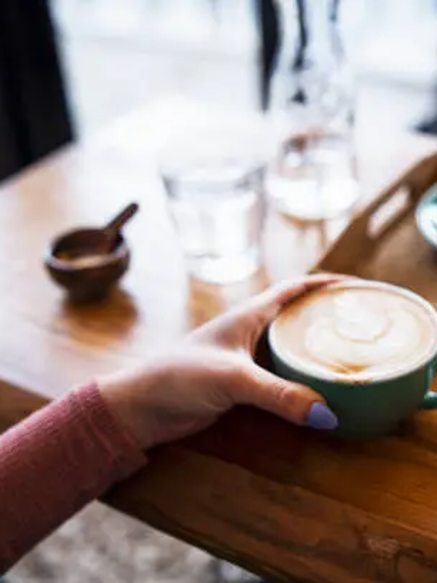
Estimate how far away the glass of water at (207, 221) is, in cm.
99.2
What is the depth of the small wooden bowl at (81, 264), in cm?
95.4
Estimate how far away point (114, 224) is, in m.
0.976
